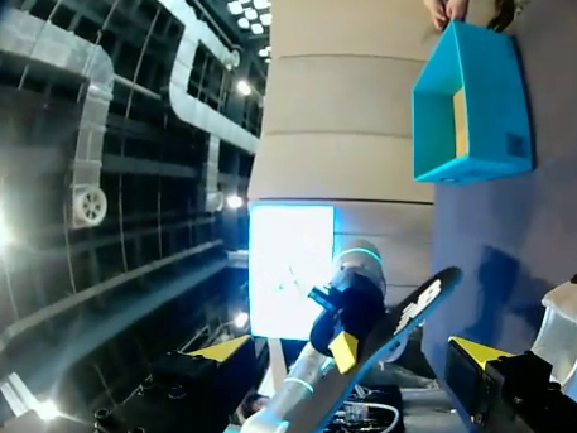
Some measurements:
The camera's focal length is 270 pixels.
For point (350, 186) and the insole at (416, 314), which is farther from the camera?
point (350, 186)
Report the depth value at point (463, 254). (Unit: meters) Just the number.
0.61
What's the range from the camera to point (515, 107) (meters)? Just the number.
0.31
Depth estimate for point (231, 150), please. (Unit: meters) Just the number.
6.53
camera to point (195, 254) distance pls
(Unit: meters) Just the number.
5.74
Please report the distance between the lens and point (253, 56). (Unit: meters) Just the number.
5.57
